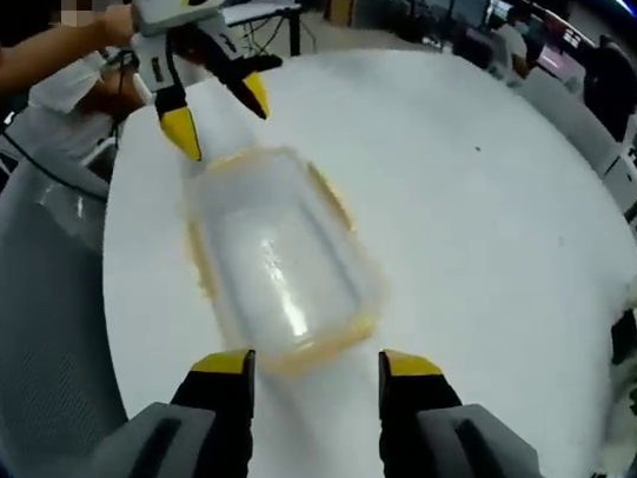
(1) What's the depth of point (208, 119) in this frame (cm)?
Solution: Approx. 36.9 centimeters
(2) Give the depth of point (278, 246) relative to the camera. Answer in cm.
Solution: Approx. 24.4 centimeters
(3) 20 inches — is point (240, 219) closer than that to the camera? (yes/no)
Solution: Yes
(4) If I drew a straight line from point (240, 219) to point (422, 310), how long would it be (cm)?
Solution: Approx. 20.7 centimeters
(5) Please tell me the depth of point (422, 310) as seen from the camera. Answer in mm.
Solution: Approx. 212 millimeters
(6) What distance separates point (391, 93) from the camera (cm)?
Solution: Approx. 41.9 centimeters
